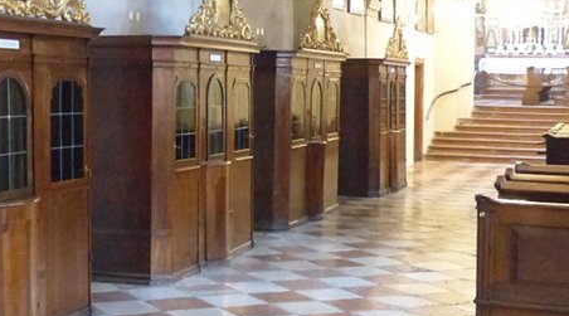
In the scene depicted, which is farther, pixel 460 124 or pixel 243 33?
pixel 460 124

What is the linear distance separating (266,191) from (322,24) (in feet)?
9.46

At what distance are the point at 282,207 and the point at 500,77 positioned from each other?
1912cm

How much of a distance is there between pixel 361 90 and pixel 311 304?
7.38 m

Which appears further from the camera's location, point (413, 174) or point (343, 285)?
point (413, 174)

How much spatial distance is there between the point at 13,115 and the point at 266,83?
201 inches

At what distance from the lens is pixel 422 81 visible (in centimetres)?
2033

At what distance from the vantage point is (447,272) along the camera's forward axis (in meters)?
8.48

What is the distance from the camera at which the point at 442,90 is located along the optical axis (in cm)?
2232

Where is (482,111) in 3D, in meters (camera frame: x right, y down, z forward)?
(4.82, -1.15, 23.45)

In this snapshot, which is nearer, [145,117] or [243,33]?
[145,117]

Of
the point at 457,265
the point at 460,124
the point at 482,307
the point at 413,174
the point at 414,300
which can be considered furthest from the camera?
the point at 460,124

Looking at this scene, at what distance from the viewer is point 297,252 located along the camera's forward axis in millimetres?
9320

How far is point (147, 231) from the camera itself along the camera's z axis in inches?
299

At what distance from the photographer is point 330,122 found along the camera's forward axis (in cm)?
1213

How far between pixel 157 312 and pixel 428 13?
1620 cm

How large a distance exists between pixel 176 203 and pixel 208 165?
617 mm

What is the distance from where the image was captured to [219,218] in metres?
8.50

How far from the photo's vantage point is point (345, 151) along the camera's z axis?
14.3 m

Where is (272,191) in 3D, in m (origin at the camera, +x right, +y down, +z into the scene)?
(-0.14, 0.38, 10.55)

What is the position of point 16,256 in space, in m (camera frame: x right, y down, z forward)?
(-1.59, 0.59, 5.52)

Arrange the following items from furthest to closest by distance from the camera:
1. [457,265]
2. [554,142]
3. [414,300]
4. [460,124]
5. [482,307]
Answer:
[460,124] > [554,142] > [457,265] > [414,300] > [482,307]

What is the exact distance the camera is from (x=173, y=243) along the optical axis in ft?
25.4
